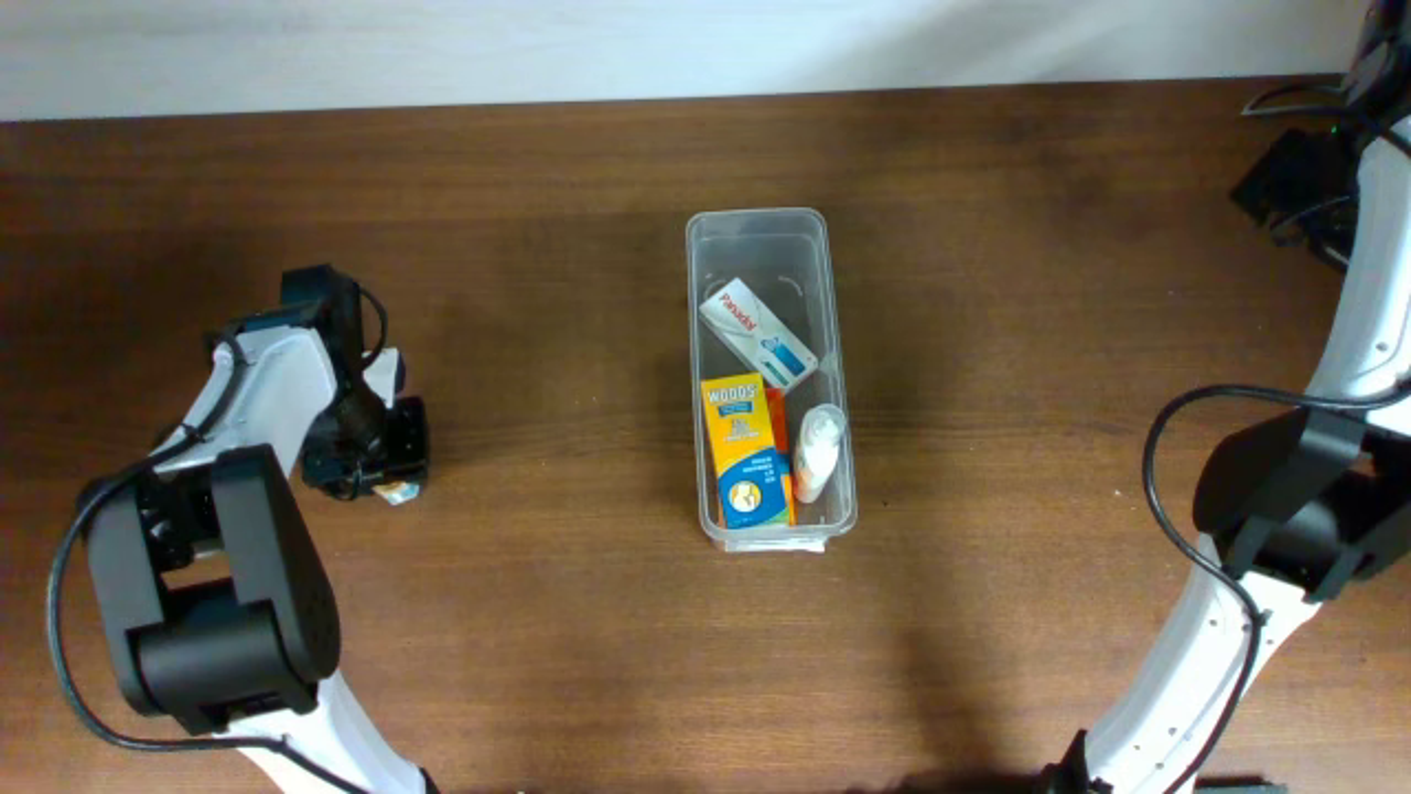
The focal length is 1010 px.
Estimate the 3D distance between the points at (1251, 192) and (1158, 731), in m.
0.41
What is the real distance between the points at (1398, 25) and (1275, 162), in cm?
13.9
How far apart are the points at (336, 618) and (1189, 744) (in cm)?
53.0
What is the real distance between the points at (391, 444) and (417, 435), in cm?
2.4
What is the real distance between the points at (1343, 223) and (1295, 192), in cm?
4.9
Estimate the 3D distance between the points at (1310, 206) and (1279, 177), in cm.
3.9
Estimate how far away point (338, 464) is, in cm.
83.7
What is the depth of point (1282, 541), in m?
0.57
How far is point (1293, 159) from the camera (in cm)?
74.3
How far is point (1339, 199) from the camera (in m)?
0.68
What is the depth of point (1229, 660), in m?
0.61
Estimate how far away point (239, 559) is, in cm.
49.2
